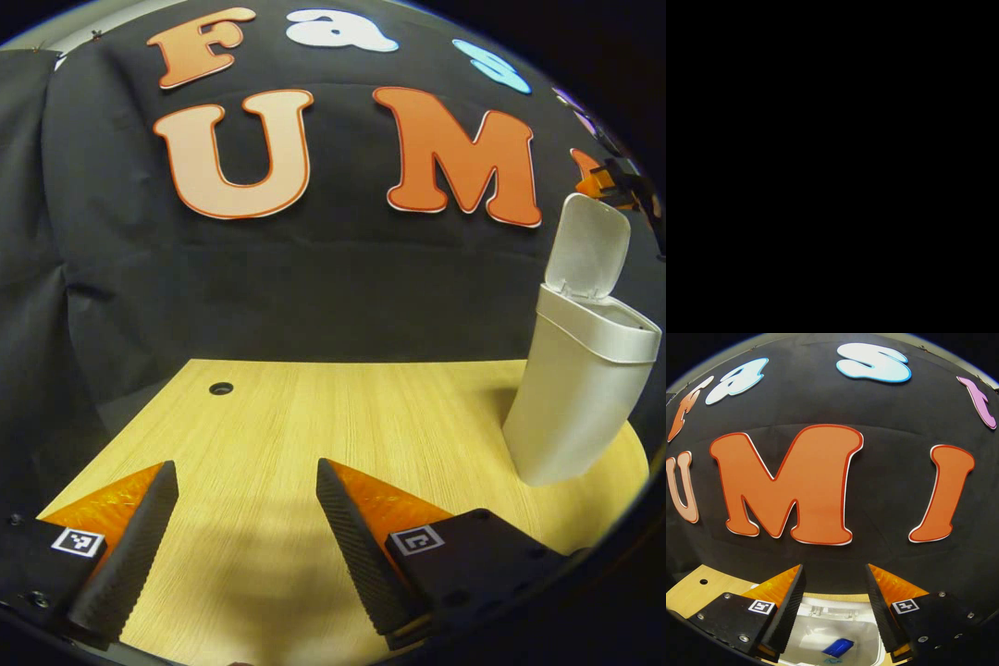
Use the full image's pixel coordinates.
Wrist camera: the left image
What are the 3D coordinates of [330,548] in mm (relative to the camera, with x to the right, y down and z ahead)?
(17, 231, 214)

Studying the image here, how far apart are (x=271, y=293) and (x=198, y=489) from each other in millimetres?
359

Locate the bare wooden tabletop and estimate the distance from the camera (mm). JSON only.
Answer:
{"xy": [303, 425], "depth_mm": 404}

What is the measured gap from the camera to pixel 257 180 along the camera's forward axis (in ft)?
1.285

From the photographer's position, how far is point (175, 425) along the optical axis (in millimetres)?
376

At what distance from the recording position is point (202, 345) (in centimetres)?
53.1

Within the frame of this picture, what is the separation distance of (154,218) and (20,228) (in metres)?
0.265

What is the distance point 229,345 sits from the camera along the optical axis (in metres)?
0.535

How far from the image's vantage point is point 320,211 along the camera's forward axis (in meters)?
0.422

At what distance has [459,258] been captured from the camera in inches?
18.03

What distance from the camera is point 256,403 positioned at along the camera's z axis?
17.62 inches

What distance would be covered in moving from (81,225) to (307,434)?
576mm

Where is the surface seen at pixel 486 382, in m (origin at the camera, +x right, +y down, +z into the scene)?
(0.300, 0.099, 0.502)

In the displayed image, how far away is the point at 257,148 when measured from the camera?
368 mm

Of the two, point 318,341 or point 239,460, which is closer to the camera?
point 239,460

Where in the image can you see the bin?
[571, 396]

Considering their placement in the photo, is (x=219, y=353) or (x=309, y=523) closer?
(x=309, y=523)

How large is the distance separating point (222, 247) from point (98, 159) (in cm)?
33.0
